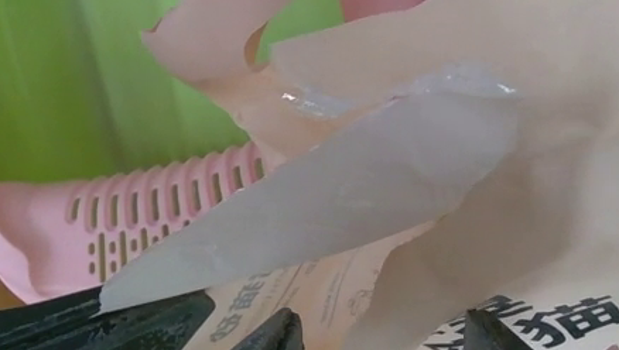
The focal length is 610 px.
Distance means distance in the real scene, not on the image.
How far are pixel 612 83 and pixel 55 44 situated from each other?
1.285ft

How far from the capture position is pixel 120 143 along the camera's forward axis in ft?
1.430

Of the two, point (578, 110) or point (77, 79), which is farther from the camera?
point (77, 79)

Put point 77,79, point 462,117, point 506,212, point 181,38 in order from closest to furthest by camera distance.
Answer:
1. point 462,117
2. point 506,212
3. point 181,38
4. point 77,79

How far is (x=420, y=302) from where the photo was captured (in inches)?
5.91

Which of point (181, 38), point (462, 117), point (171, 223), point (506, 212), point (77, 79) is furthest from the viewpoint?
point (77, 79)

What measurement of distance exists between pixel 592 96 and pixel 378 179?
0.049 m

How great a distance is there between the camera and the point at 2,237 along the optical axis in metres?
0.332

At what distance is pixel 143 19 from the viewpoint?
0.424 metres

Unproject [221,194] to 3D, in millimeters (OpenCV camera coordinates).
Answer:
(-41, 10, 305)

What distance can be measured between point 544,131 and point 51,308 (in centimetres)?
11.4

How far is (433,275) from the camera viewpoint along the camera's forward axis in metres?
0.148

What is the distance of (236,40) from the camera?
15.7cm

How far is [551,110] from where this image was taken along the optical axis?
4.93 inches

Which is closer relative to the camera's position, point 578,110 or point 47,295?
point 578,110

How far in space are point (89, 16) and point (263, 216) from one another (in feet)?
1.199

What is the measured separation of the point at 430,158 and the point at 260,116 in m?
0.063

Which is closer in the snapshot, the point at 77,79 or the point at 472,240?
the point at 472,240

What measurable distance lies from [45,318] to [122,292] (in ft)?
0.054

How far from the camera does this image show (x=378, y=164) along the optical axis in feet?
0.379

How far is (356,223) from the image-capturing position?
119 mm

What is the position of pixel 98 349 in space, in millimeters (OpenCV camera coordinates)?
(-46, 38, 138)

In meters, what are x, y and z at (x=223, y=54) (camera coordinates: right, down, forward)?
(-0.020, -0.030, 0.161)
